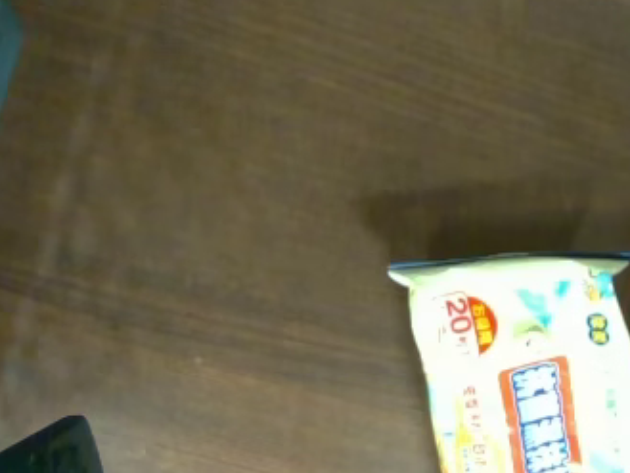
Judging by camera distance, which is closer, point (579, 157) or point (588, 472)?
point (588, 472)

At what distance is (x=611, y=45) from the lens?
0.36 metres

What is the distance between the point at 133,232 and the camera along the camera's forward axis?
1.251ft

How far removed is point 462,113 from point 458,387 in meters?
0.16

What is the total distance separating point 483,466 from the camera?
33.9 cm

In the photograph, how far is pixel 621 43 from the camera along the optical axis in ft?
1.18

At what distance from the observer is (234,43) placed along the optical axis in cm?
37.4

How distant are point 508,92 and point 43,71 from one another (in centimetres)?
27.2

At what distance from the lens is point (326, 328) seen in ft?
1.24

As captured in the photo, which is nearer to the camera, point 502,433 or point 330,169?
point 502,433

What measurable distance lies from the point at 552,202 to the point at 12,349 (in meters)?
0.33

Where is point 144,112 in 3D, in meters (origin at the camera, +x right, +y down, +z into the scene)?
(-0.097, -0.072, 0.378)

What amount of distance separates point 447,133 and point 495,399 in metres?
0.16

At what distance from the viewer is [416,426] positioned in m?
0.38

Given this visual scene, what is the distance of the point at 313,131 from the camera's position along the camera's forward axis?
14.68 inches

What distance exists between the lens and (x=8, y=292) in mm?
387

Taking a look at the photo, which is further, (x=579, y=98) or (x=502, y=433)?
(x=579, y=98)

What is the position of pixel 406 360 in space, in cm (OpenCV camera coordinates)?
(5.6, 7.6, 37.5)

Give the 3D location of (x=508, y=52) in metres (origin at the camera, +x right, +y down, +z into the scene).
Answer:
(0.117, -0.112, 0.364)

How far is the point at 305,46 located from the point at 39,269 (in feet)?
0.66

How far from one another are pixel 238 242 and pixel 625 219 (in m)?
0.24
